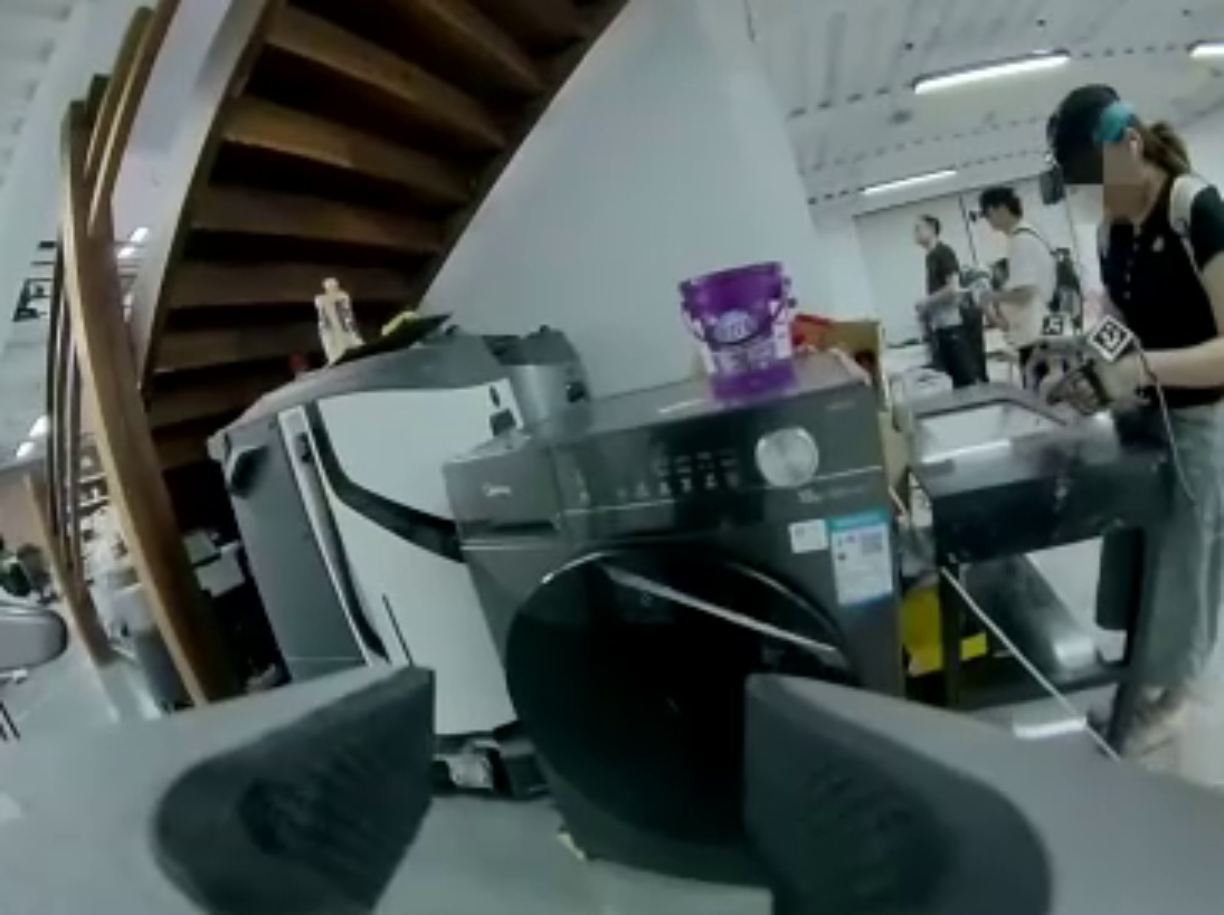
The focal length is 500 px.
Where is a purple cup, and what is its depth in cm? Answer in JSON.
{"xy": [739, 316], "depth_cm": 69.4}
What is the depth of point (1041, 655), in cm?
86.2
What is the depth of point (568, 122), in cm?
191.8
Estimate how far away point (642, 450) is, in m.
0.58
